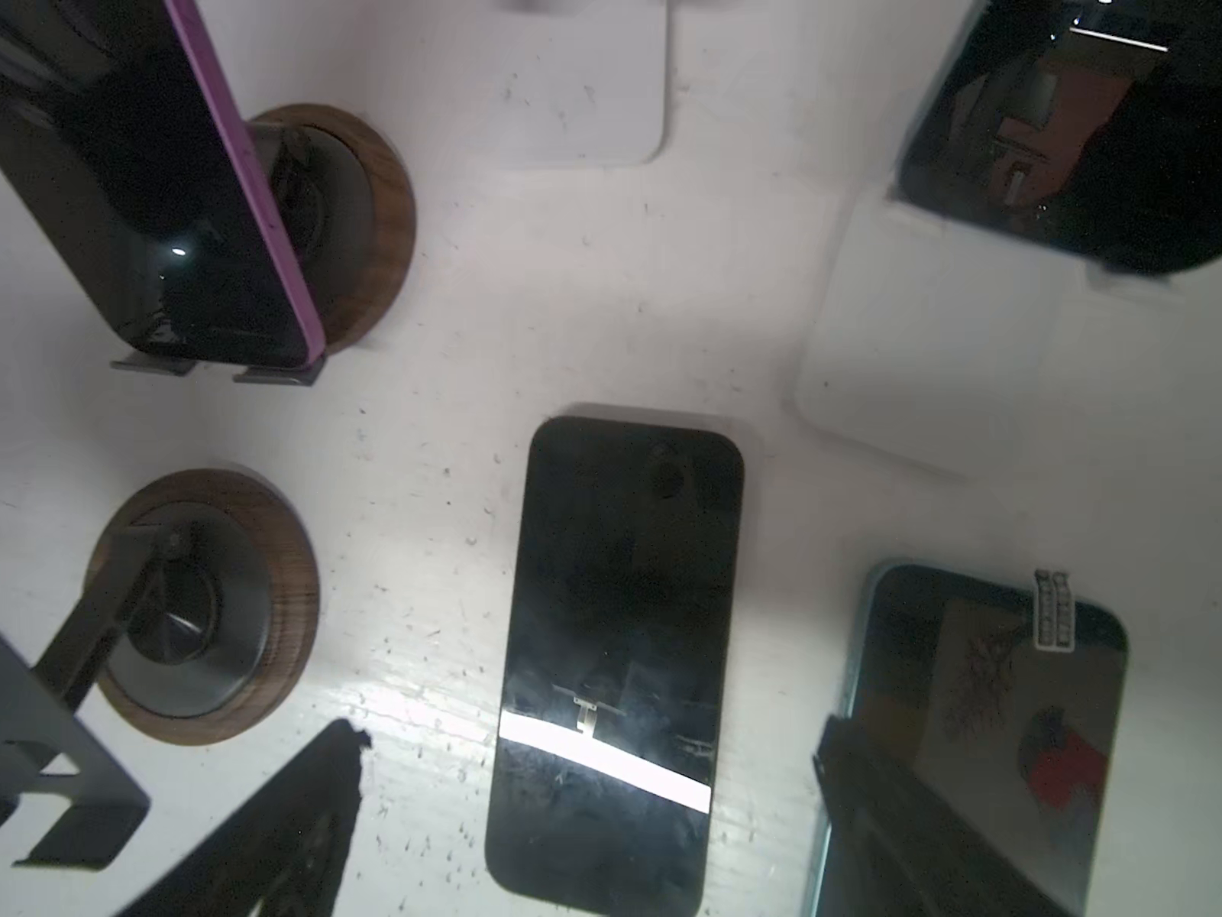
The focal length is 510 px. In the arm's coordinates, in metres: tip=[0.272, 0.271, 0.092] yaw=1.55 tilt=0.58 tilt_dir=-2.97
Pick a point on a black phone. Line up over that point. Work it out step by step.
Black phone: pixel (618, 652)
Going straight down, the gripper lands at: (625, 645)
Offset right in the image ≈ -0.002 m
Offset up in the image ≈ -0.002 m
Image right, in the arm's axes = (cos(yaw), sin(yaw)) = (cos(1.55), sin(1.55)) = (0.021, 1.000)
Image up, in the arm's axes = (-sin(yaw), cos(yaw)) = (-1.000, 0.021)
Move = offset right × image right + offset up × image up = -0.002 × (0.021, 1.000) + (-0.002) × (-1.000, 0.021) = (0.002, -0.002) m
Goal = tip + move = (0.272, 0.271) + (0.002, -0.002) = (0.274, 0.269) m
Length of the move = √(0.002² + (-0.002)²) = 0.003 m
Lined up already (within 0.02 m)? 0.003 < 0.02, so yes
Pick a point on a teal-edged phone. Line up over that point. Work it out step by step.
Teal-edged phone: pixel (991, 698)
Going straight down, the gripper lands at: (625, 645)
Offset right in the image ≈ 0.109 m
Offset up in the image ≈ -0.009 m
Image right, in the arm's axes = (cos(yaw), sin(yaw)) = (cos(1.55), sin(1.55)) = (0.021, 1.000)
Image up, in the arm's axes = (-sin(yaw), cos(yaw)) = (-1.000, 0.021)
Move = offset right × image right + offset up × image up = 0.109 × (0.021, 1.000) + (-0.009) × (-1.000, 0.021) = (0.011, 0.109) m
Goal = tip + move = (0.272, 0.271) + (0.011, 0.109) = (0.283, 0.380) m
Length of the move = √(0.011² + 0.109²) = 0.110 m
Lined up already (within 0.02 m)? 0.110 ≥ 0.02, so no
